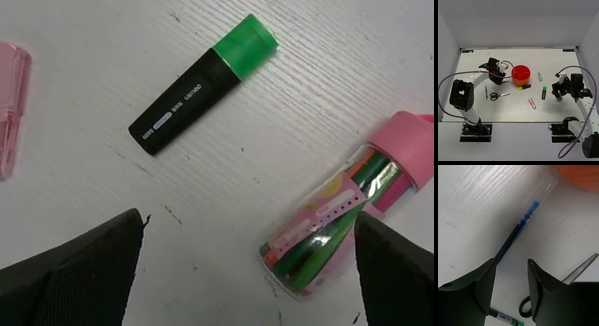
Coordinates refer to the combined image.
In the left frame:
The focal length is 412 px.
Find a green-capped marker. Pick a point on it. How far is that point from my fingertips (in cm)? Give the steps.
Where the fingertips would meet: pixel (246, 219), depth ~ 14.9 cm
Green-capped marker: pixel (204, 85), depth ~ 24.8 cm
Ahead = object depth - fingertip depth = 24.8 - 14.9 = 9.9 cm
Right of the fingertips ~ -3.0 cm
Down from the fingertips ~ -7.0 cm
Total distance = sqrt(ahead**2 + right**2 + down**2) = sqrt(9.9**2 + (-3.0)**2 + (-7.0)**2) = 12.5 cm
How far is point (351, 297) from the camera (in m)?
0.273
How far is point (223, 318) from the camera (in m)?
0.273
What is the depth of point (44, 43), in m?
0.258
